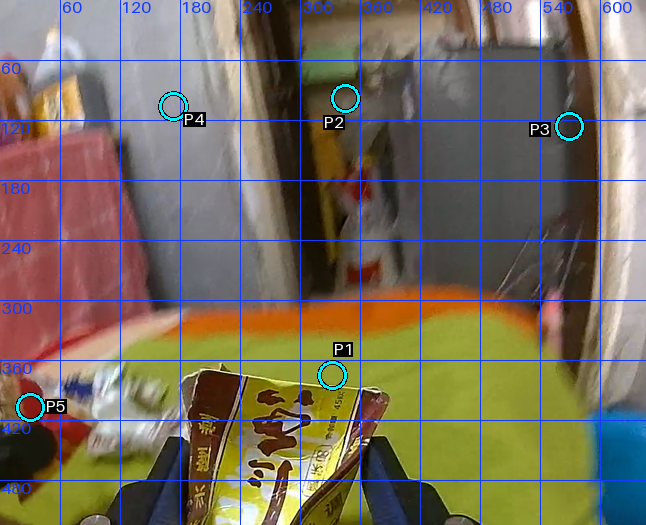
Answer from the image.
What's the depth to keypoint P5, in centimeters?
Around 13.2 cm.
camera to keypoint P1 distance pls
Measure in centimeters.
Around 27.0 cm.
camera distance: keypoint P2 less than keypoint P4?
No.
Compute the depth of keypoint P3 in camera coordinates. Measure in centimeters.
Around 96.4 cm.
